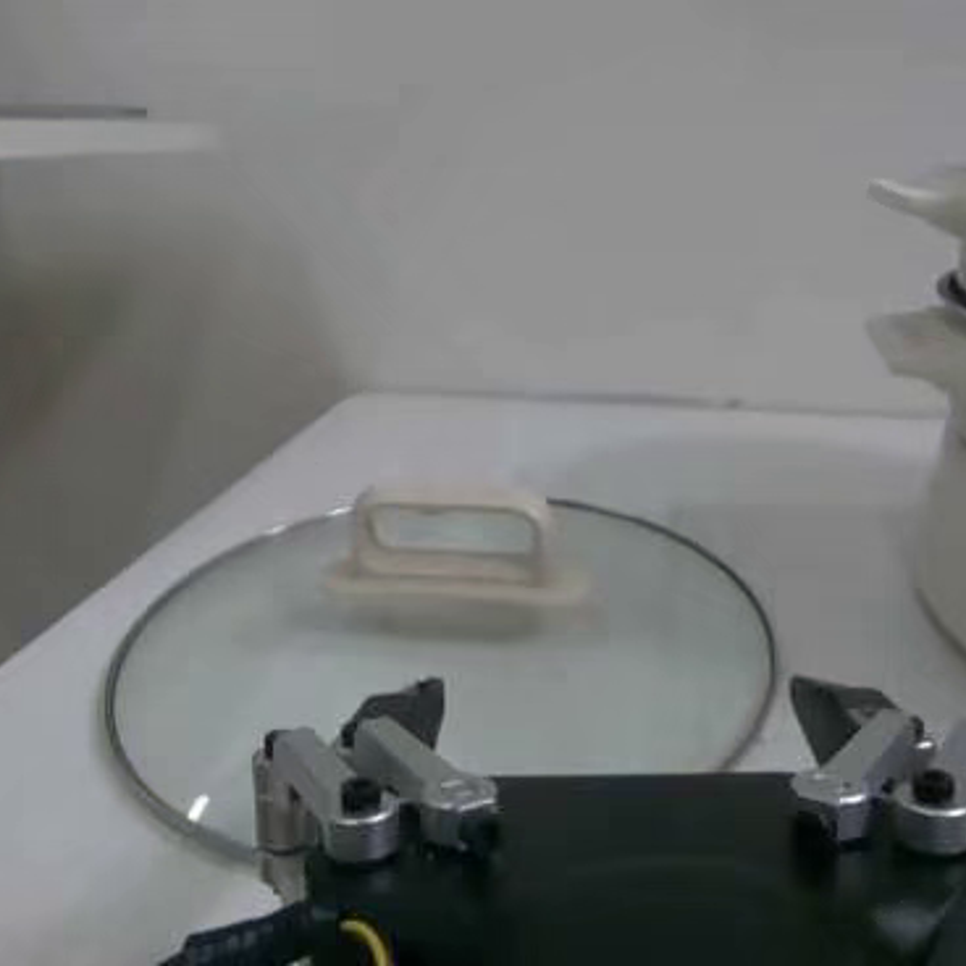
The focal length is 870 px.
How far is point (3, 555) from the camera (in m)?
0.855
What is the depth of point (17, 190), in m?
0.708
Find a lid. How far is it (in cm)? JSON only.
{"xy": [586, 628], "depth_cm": 39.2}
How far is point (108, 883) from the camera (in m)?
0.260
